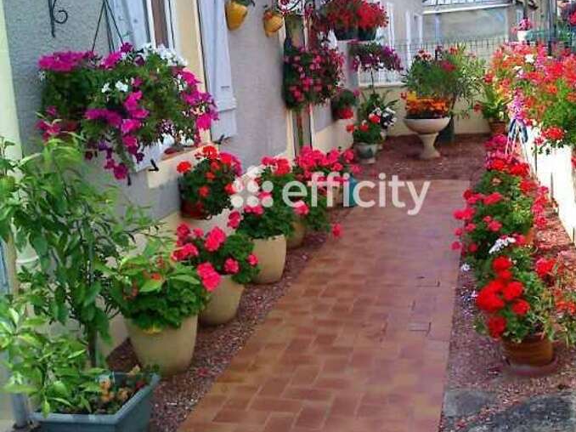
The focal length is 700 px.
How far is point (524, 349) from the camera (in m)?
3.81
